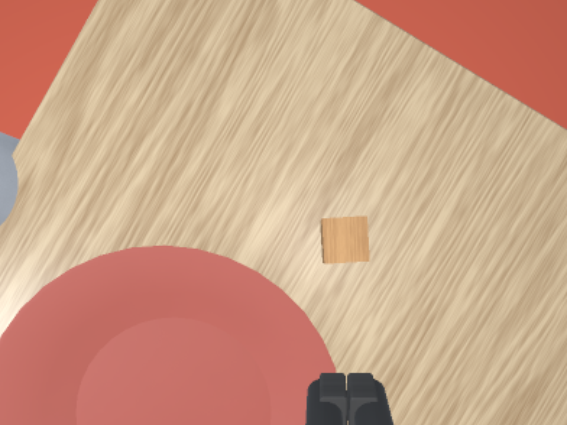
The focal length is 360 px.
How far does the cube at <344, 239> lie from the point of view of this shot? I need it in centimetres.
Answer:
Approximately 23.7 centimetres.
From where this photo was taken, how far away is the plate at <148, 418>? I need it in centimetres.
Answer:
About 25.9 centimetres.
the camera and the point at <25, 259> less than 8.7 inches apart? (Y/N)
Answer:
N.
